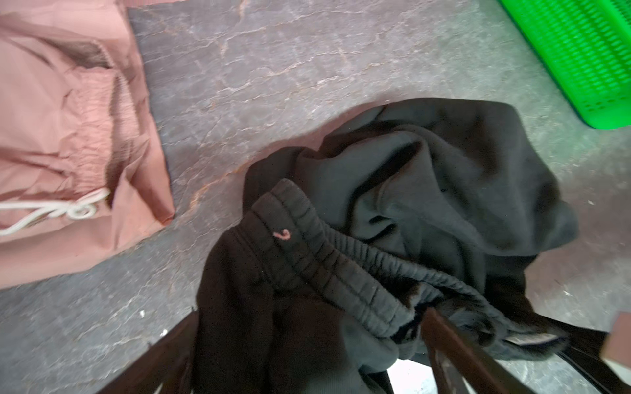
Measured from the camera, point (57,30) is 24.9 centimeters away.
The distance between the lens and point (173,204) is 25.2 centimeters.
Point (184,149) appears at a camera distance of 26.7 centimeters.
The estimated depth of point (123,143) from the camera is 23.0 centimeters.
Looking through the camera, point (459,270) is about 22.7 centimeters away.
